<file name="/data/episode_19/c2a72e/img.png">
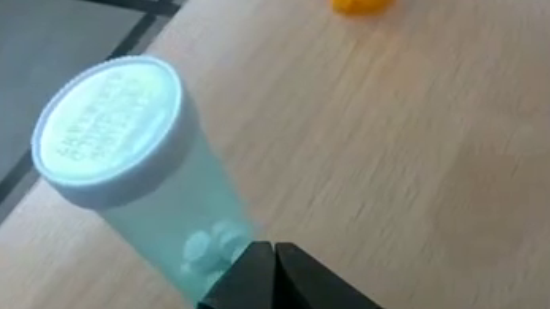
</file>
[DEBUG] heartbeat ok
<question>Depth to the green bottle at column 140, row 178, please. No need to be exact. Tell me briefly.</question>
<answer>Approximately 72 millimeters.</answer>
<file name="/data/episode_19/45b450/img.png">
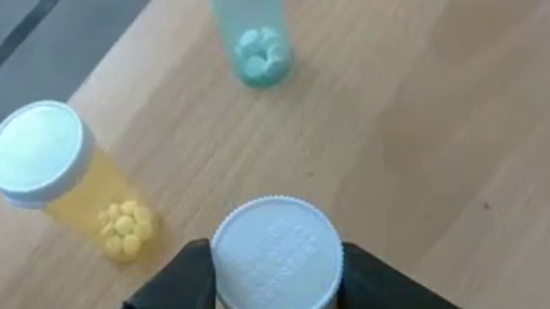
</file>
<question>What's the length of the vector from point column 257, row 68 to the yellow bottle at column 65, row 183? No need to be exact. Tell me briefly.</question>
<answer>Looks like 90 millimeters.</answer>
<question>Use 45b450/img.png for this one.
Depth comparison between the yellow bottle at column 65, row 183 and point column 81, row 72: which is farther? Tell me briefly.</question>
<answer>I'd go with point column 81, row 72.</answer>
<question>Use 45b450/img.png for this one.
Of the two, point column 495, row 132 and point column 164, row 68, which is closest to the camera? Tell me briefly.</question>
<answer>Point column 495, row 132 is the nearer one.</answer>
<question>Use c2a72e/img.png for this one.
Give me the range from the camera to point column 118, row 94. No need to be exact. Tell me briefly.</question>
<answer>That's 77 millimeters.</answer>
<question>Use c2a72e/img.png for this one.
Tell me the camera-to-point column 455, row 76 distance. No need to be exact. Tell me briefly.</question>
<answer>Estimated at 145 millimeters.</answer>
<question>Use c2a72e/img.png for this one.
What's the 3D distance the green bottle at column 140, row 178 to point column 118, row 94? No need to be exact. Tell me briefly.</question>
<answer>I get 14 millimeters.</answer>
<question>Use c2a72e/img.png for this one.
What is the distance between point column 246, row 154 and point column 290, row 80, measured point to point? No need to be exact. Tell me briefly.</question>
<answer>About 30 millimeters, straight-line.</answer>
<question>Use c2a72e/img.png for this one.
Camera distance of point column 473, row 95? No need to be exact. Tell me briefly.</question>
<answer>It's 140 millimeters away.</answer>
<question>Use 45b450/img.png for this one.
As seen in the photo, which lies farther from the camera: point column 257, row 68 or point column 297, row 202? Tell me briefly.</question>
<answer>It would be point column 257, row 68.</answer>
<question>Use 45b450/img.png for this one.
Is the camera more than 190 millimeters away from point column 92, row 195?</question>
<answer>no</answer>
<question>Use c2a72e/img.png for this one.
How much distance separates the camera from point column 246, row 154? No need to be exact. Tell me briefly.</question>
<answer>Depth: 147 millimeters.</answer>
